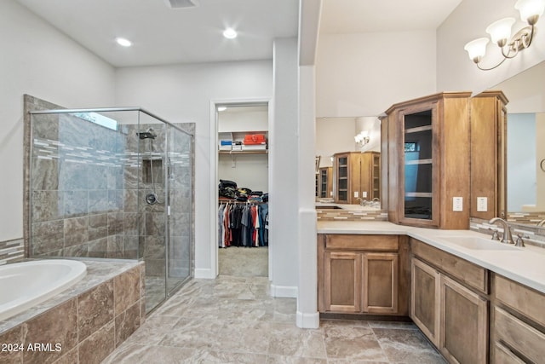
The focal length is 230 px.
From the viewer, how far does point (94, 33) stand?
249 centimetres

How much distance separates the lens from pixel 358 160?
2.60m

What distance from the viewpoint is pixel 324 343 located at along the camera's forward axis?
1.79 m

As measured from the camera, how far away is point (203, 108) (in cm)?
306

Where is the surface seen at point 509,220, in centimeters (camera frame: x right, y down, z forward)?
(175, 28, 172)

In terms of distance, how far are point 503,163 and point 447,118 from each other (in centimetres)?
54

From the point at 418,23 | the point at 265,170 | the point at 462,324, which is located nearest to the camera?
the point at 462,324

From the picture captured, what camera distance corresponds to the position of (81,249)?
8.18 ft

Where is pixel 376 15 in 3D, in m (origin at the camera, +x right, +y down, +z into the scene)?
(1.04, -1.66, 2.32)

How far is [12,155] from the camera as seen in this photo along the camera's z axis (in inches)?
79.7

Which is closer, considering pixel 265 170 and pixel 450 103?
pixel 450 103

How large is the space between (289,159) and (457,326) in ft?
6.11

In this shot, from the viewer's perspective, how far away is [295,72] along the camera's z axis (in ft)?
8.39

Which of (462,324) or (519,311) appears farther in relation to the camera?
(462,324)

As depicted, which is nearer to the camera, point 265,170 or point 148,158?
point 148,158

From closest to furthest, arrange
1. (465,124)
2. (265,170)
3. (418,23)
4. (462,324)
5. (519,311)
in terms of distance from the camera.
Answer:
(519,311) → (462,324) → (465,124) → (418,23) → (265,170)

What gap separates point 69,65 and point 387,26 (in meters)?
3.46

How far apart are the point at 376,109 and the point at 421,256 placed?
157 centimetres

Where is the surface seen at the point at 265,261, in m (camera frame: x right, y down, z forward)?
(-0.12, 1.27, 3.72)

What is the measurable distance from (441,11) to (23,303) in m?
3.90

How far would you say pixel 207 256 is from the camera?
3.05 m

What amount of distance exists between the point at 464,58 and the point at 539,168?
1.24m

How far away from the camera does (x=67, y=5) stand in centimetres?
211
